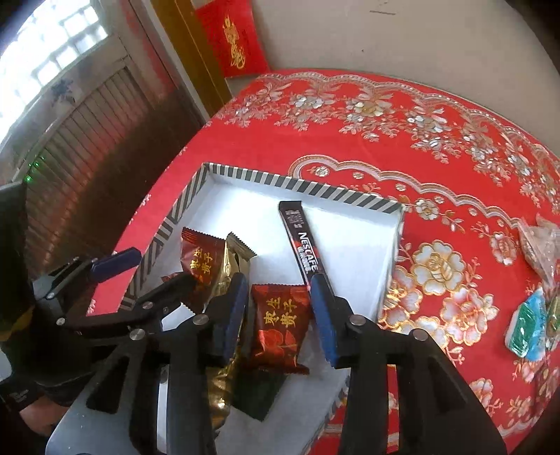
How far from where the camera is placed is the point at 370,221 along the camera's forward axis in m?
0.191

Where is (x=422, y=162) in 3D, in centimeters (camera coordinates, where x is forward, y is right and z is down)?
(21.8, 18.4, -8.3)

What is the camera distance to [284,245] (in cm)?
20.6

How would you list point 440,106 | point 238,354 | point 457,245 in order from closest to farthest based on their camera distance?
point 238,354
point 457,245
point 440,106

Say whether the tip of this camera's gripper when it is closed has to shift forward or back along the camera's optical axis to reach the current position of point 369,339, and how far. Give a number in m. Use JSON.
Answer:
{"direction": "back", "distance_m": 0.064}

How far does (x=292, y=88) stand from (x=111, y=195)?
49.1cm

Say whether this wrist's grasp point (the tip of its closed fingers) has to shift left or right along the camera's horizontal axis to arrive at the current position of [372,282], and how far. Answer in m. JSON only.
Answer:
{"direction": "right", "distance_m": 0.081}

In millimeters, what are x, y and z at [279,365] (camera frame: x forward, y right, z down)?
(135, 1, 99)

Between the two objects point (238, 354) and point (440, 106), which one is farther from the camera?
point (440, 106)

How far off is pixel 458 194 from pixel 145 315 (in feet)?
1.027

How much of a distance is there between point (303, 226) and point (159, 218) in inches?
8.03

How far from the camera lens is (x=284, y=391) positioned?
0.462ft

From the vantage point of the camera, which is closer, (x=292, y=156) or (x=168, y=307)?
(x=168, y=307)

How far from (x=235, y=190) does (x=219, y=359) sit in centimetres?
21.2

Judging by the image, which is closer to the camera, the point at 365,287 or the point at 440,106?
the point at 365,287

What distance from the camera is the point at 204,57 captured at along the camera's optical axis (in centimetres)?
44.3

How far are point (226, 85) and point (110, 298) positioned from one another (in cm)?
64.1

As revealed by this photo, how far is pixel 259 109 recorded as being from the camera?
1.139 feet

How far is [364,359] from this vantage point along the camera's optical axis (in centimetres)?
5.7

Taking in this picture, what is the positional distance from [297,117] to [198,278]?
0.278 metres

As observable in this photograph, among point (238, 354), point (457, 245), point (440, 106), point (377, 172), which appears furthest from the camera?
point (440, 106)

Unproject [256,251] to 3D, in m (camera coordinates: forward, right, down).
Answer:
(0.210, -0.021, 0.022)

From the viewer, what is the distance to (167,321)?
0.193 m

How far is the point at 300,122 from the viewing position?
29.9 centimetres

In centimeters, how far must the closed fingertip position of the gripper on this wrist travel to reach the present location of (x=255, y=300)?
4.8

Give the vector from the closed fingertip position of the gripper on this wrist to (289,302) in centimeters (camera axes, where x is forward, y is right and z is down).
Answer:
(3.4, 0.8, 2.2)

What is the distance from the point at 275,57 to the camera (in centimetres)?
41.9
